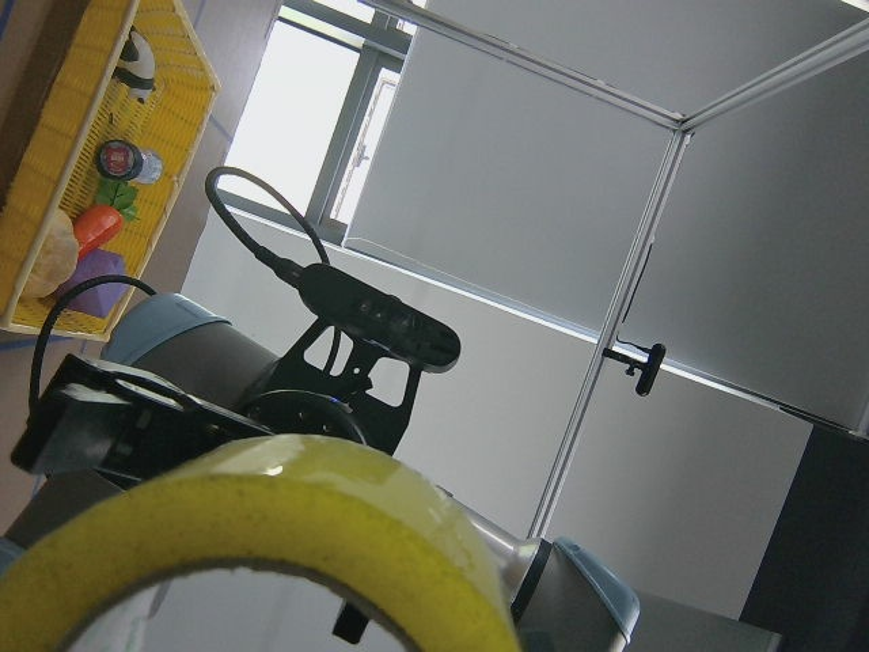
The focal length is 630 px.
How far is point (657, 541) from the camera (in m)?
2.71
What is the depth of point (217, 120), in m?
1.17
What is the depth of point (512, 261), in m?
2.65
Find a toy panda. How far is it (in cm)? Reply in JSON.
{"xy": [137, 67], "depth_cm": 71.2}
